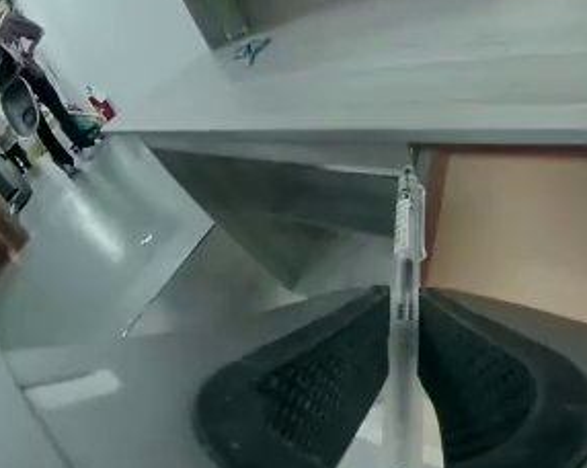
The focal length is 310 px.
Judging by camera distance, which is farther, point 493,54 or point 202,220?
point 202,220

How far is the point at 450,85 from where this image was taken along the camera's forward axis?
0.568ft

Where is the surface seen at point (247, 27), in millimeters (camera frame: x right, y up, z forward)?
(-148, 495, 692)

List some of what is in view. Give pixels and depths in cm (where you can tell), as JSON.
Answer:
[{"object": "thin clear pen", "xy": [407, 290]}, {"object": "open wooden drawer", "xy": [540, 237], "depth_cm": 21.3}]

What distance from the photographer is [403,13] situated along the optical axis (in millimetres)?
318

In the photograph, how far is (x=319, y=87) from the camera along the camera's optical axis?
0.885 feet

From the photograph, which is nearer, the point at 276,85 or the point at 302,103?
the point at 302,103

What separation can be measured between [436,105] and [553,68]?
0.09 metres

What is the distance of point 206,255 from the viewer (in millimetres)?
1038

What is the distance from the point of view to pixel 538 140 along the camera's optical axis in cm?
11.9

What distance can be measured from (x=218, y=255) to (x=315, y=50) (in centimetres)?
80.9

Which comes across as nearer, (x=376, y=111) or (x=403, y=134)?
(x=403, y=134)

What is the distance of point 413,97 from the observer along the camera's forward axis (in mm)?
185

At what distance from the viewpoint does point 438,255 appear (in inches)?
10.80

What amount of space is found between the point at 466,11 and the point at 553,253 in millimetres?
274

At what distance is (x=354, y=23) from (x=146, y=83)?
1.71m

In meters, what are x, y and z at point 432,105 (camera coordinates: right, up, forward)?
(0.085, 0.079, 0.170)

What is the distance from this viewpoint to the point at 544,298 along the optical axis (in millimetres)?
205
